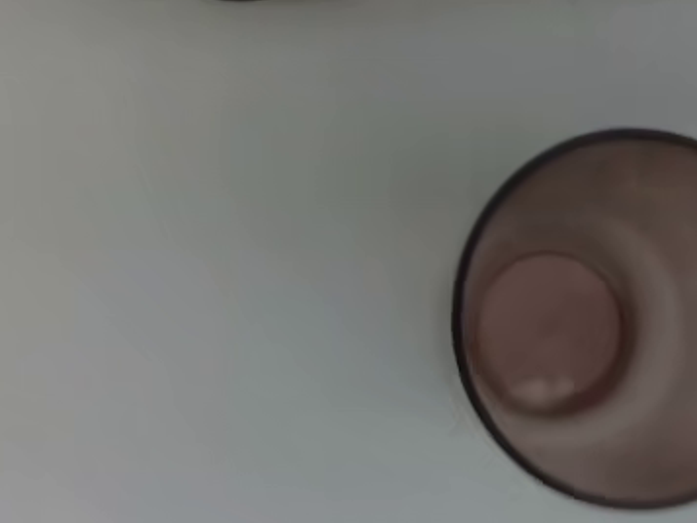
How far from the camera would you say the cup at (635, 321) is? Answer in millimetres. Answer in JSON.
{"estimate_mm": 319}

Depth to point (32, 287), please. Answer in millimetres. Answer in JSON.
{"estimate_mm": 321}

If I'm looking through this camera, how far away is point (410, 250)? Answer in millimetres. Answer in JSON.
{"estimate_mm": 322}

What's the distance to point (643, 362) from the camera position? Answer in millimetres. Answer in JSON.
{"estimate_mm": 317}

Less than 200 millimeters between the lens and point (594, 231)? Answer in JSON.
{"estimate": false}

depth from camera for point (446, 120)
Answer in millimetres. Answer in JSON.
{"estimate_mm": 326}

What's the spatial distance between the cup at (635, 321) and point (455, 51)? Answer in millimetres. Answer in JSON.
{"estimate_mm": 88}

